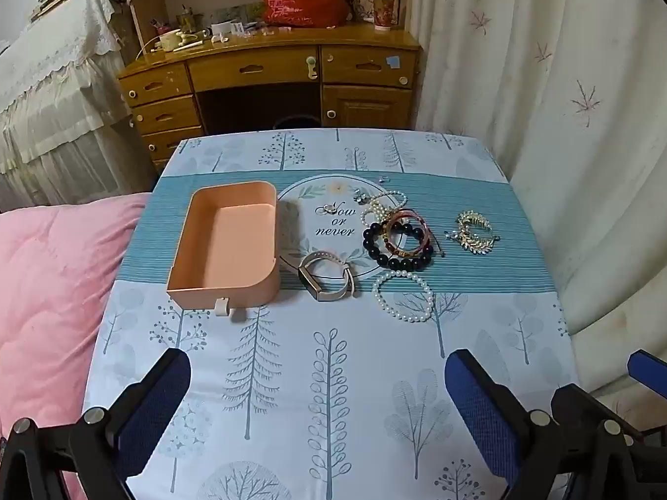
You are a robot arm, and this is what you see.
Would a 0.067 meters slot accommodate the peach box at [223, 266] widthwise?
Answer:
no
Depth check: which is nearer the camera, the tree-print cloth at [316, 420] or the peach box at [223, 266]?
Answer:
The tree-print cloth is closest.
